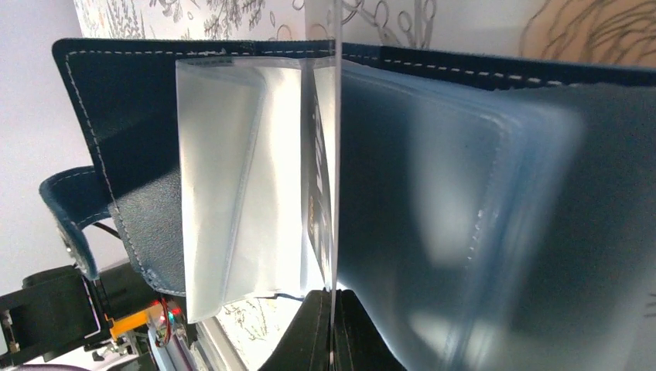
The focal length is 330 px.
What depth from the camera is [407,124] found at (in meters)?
0.072

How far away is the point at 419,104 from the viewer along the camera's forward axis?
6.9 centimetres

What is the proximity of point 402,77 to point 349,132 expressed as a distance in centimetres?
2.0

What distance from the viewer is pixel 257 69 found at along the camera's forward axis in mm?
90

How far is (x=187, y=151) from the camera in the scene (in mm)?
92

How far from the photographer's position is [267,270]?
0.398 ft

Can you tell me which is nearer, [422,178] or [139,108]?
[422,178]

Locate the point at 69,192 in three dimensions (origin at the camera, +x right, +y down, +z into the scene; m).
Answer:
(-0.079, 0.001, 0.100)

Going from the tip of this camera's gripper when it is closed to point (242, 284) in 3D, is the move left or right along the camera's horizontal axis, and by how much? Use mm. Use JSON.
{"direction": "left", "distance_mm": 34}

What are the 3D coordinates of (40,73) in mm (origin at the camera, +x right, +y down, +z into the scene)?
(-429, -170, 489)

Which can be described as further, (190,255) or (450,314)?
(190,255)

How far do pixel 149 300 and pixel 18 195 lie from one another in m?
0.359

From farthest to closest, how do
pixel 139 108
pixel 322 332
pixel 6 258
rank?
pixel 6 258 > pixel 139 108 > pixel 322 332

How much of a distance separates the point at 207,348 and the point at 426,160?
0.359 meters

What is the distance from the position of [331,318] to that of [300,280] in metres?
0.053

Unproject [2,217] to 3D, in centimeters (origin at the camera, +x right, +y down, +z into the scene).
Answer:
(-54.3, 4.8, 54.7)

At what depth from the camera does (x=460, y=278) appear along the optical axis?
6.8 cm

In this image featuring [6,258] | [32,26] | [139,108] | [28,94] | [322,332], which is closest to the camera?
[322,332]

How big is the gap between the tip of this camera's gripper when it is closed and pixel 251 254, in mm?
37

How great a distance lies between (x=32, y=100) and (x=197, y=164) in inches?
23.34

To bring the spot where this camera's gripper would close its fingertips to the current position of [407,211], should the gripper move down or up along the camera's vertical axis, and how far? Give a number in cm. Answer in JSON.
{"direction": "up", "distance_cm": 2.9}

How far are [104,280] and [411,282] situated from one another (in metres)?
0.410

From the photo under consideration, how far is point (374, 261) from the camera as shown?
0.090 metres

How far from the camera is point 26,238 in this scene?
0.584m

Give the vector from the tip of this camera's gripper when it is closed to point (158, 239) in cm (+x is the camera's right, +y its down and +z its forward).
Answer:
(-5.9, -1.7, 1.6)

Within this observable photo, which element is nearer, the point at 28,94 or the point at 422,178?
the point at 422,178

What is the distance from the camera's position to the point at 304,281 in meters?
0.125
